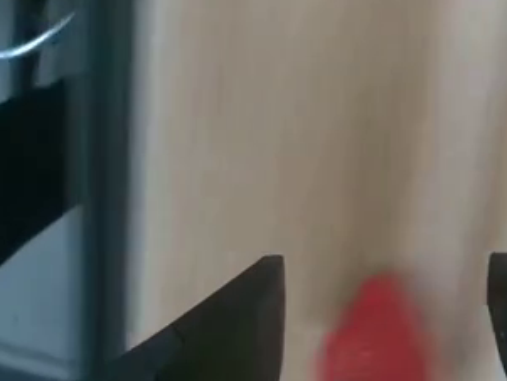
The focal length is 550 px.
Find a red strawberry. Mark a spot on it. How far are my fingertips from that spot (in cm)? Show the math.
Where the fingertips would meet: pixel (388, 274), depth ≈ 10.9 cm
Red strawberry: pixel (373, 363), depth ≈ 15.1 cm
Forward = object depth − fingertip depth = 15.1 − 10.9 = 4.2 cm
Right of the fingertips ≈ 0.0 cm
Down from the fingertips ≈ 3.2 cm
Straight-line distance = √(forward² + right² + down²) = √(4.2² + 0.0² + 3.2²) = 5.3 cm
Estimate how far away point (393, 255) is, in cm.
14.9
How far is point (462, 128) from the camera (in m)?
0.14
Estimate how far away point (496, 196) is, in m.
0.14
